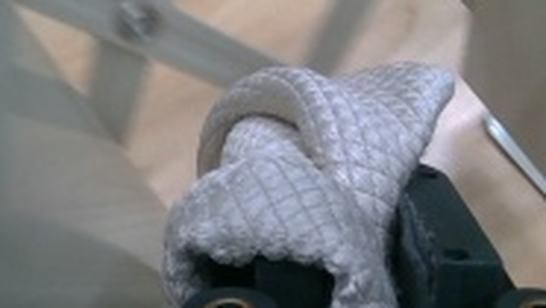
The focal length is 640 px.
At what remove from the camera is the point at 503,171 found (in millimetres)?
208

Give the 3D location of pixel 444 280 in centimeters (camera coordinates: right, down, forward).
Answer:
(2.1, 1.5, 7.5)

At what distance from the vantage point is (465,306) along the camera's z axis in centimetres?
7.6

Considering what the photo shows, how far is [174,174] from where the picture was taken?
0.230 metres

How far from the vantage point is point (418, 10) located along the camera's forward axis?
0.245m

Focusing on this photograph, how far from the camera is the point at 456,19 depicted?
0.240 metres

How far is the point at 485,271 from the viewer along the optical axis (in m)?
0.076

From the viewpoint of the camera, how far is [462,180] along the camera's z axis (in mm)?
209

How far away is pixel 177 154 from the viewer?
23.4cm

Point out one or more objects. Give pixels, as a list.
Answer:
- white quilted cloth (312, 189)
